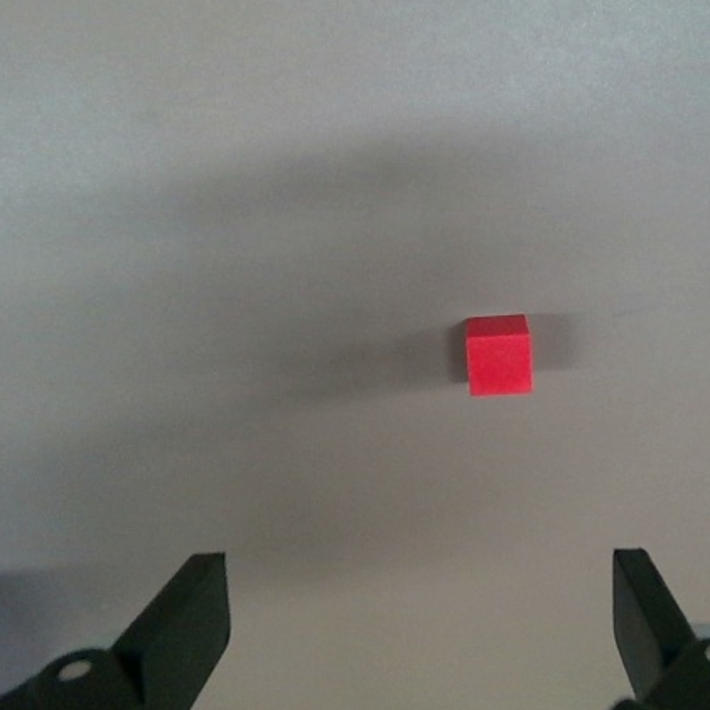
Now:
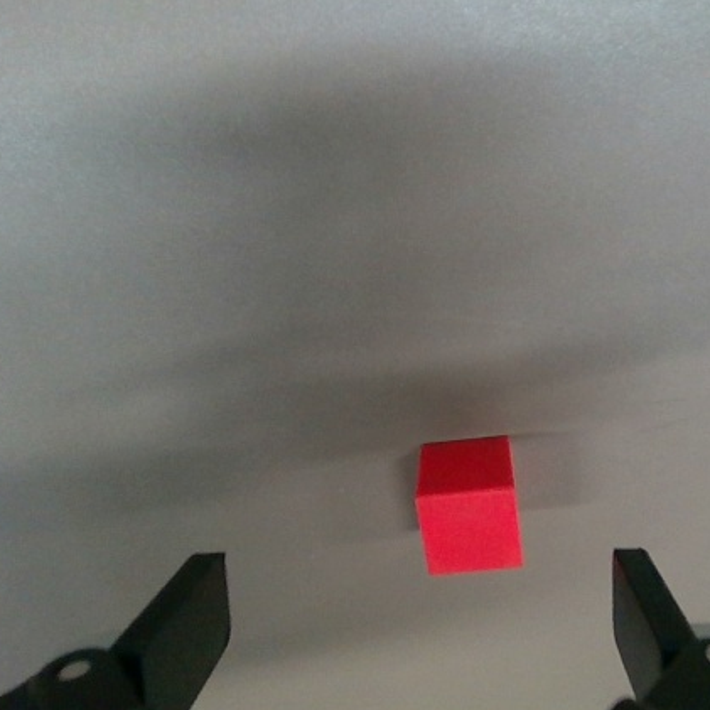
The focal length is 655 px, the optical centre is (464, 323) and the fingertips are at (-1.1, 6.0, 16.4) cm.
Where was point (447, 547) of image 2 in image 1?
[483, 374]
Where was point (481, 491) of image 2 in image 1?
[508, 335]
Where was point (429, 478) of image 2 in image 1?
[473, 329]
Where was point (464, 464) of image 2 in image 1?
[496, 324]
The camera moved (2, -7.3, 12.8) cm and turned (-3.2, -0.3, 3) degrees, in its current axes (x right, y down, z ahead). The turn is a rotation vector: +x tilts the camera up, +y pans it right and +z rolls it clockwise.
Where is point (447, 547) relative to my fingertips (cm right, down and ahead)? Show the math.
Same point in image 1: (483, 374)
Lens distortion: small
Corrected for the turn = (483, 374) rotated by (3.2, 0.3, -3) degrees = (488, 336)
Disparity in y = 336 − 547 = -211 px
Pixels from centre = 336 − 323 = 13 px
Depth = (focal length × move down − pixels from centre × move ahead) / disparity = (655 × (-7.3) − 13 × 12.8) / (-211) = (-4781.5 − 166.4) / (-211) = -4947.9 / (-211) = 23.4 cm
Right of the camera = (x − centre x) × depth / focal length = (447 − 464) × 23.4 / 655 = -0.6 cm
Down from the camera = (y − centre y) × depth / focal length = (547 − 323) × 23.4 / 655 = 8.0 cm
From the fingertips = (right, down, depth) − fingertips = (-0.6, 8.0, 23.4) − (-1.1, 6.0, 16.4) = (0.5, 2.0, 7.0) cm
Would closing now pinch that exact spot? no
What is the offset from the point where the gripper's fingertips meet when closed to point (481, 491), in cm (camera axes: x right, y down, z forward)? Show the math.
Same point in image 1: (508, 335)
Lens distortion: small
Corrected for the turn = (508, 335) rotated by (3.2, 0.3, -3) degrees = (511, 296)
Disparity in y = 296 − 491 = -195 px
Pixels from centre = 296 − 323 = -27 px
Depth = (focal length × move down − pixels from centre × move ahead) / disparity = (655 × (-7.3) − (-27) × 12.8) / (-195) = (-4781.5 − (-345.6)) / (-195) = -4435.9 / (-195) = 22.7 cm
Right of the camera = (x − centre x) × depth / focal length = (481 − 464) × 22.7 / 655 = 0.6 cm
Down from the camera = (y − centre y) × depth / focal length = (491 − 323) × 22.7 / 655 = 5.8 cm
From the fingertips = (right, down, depth) − fingertips = (0.6, 5.8, 22.7) − (-1.1, 6.0, 16.4) = (1.7, -0.2, 6.3) cm
Would closing now pinch that exact spot? no
